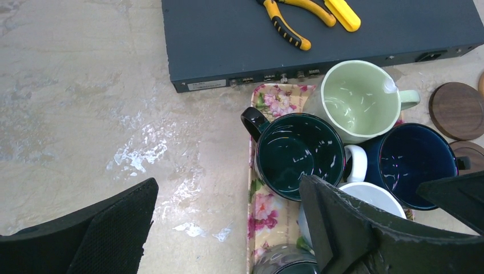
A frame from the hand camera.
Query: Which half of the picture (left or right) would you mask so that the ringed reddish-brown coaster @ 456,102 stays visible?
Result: left
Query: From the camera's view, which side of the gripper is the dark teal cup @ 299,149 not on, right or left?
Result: left
